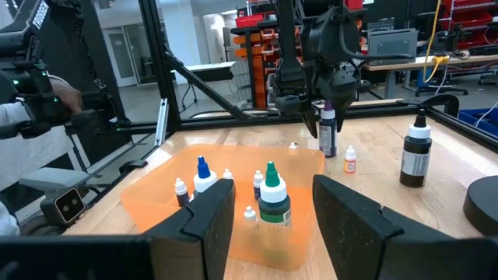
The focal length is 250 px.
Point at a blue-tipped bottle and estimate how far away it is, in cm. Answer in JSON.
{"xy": [205, 178], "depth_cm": 29.9}
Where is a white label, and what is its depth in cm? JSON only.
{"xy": [415, 160], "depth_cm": 37.5}
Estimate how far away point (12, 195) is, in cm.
181.5
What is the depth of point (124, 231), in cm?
37.2
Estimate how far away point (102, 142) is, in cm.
259.4
